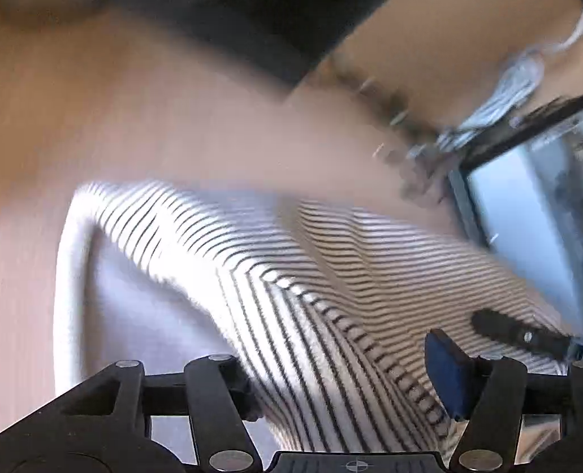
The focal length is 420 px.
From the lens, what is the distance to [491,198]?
0.50 metres

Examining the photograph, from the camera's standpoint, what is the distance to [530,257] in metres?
0.44

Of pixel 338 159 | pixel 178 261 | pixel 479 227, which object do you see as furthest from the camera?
pixel 479 227

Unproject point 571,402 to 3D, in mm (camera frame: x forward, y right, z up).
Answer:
(67, 56, -35)

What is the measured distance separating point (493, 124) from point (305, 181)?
330 millimetres

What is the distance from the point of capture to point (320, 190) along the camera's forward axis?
14.60 inches

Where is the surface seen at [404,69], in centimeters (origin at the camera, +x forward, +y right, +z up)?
(46.4, 13.0, 20.1)

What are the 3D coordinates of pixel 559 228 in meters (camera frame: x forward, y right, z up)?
(0.421, 0.312, 0.010)

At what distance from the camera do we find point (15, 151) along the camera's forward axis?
0.20 meters

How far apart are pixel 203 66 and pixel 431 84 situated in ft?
0.99

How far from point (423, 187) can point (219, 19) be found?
38.4 cm

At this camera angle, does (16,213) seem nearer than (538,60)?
Yes

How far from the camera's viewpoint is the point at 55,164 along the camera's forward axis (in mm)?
215

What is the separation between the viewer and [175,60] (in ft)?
1.02

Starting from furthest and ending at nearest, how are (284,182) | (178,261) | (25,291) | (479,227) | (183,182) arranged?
1. (479,227)
2. (284,182)
3. (183,182)
4. (25,291)
5. (178,261)

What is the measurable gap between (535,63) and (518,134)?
0.331 feet

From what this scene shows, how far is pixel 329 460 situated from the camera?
6.2cm

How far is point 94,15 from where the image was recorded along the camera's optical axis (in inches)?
10.58

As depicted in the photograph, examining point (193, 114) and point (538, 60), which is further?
point (538, 60)

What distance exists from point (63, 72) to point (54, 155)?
2.58 inches

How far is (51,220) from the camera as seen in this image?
0.20 meters

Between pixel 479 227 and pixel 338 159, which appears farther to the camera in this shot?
pixel 479 227

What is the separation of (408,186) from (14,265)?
1.364 ft
